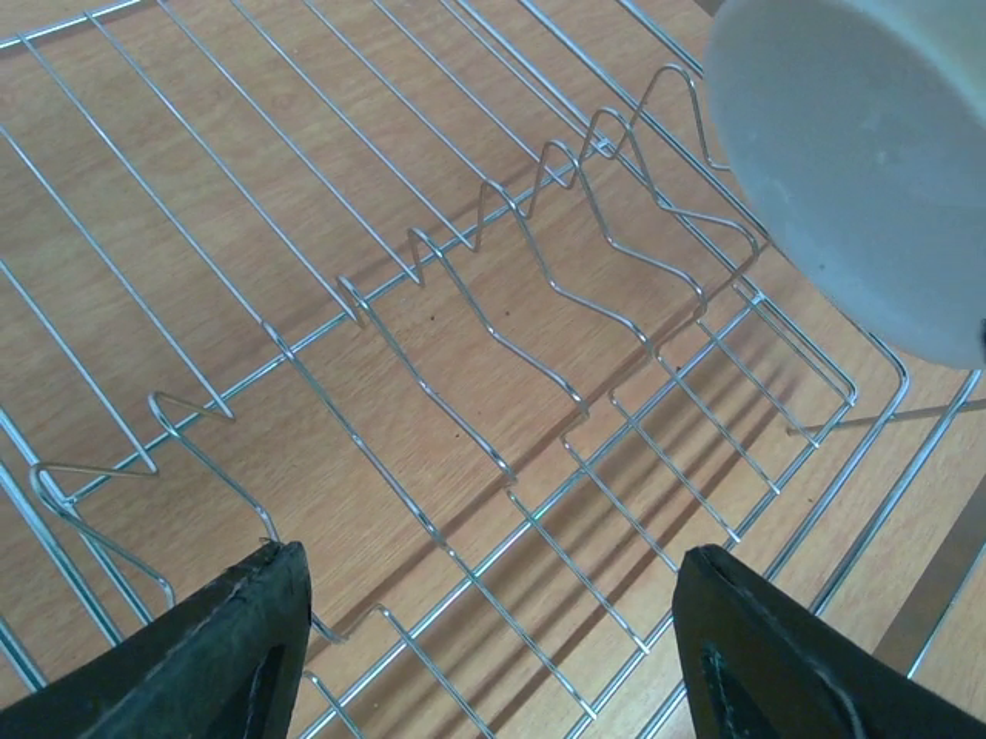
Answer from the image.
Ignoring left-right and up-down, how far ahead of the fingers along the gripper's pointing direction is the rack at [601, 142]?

About 286 millimeters

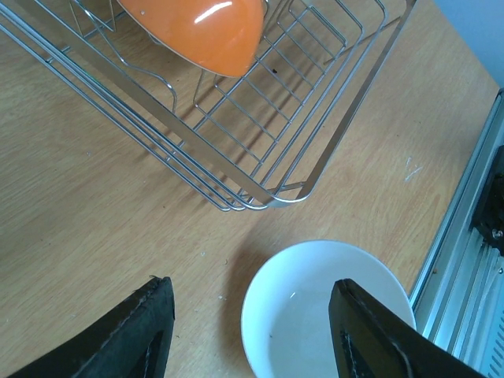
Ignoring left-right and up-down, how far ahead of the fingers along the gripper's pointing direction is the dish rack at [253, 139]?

About 229 millimeters

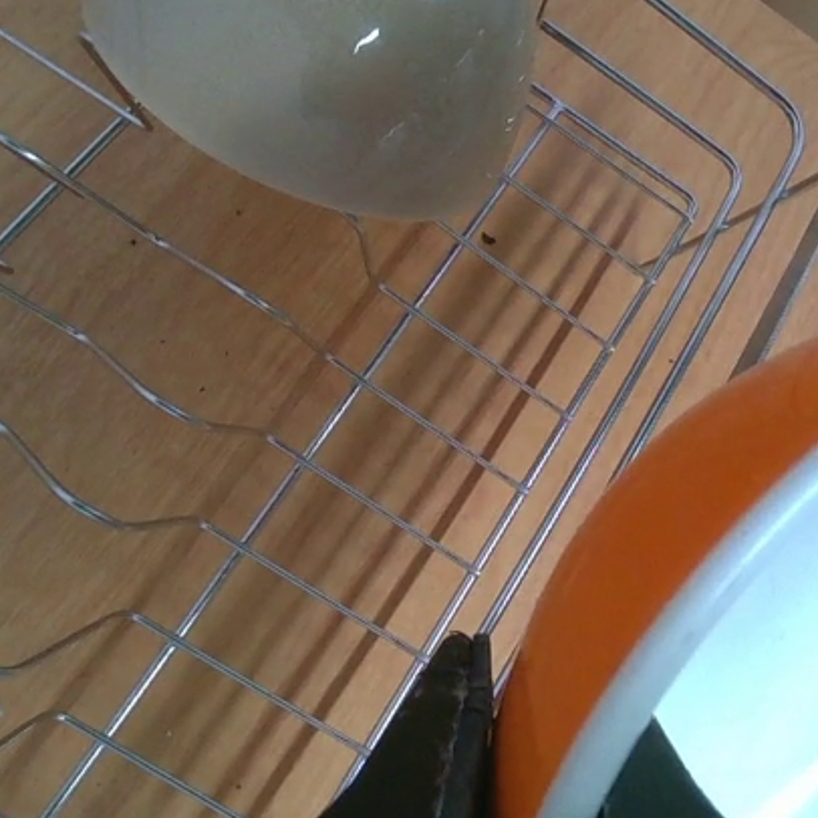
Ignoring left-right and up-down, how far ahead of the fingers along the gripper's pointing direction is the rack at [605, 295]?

About 222 millimeters

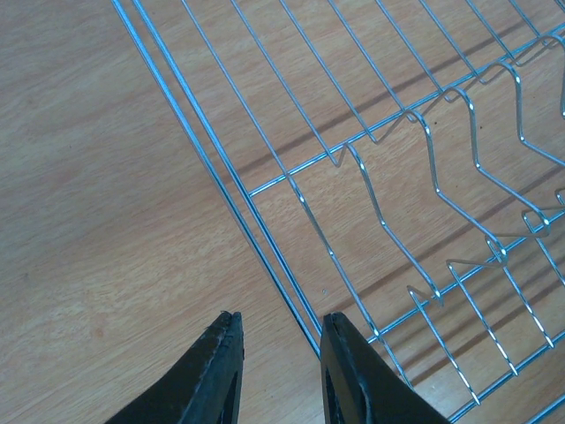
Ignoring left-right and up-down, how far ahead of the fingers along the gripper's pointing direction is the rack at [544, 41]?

About 238 millimeters

